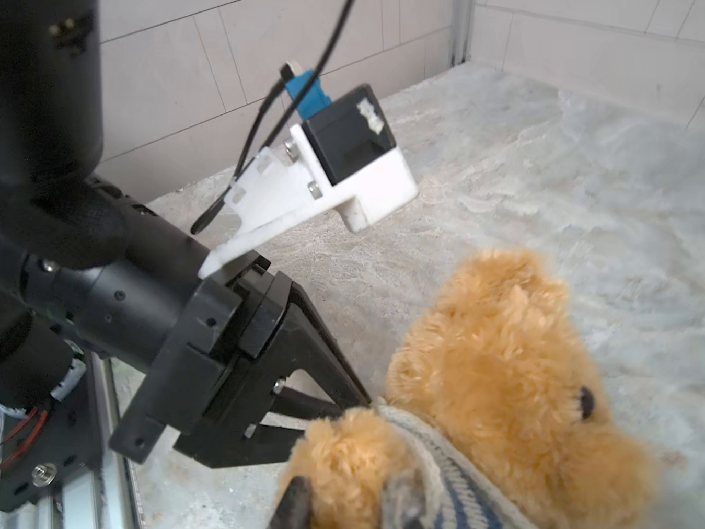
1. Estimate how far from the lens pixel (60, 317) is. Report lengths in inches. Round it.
Roughly 5 in.
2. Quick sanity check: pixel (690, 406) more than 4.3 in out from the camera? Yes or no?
Yes.
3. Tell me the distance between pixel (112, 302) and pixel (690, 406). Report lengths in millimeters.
Roughly 357 mm.
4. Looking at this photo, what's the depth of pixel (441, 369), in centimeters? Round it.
Roughly 17 cm.
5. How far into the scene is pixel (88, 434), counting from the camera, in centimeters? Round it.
Roughly 27 cm.
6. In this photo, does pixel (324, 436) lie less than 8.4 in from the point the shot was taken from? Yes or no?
Yes.
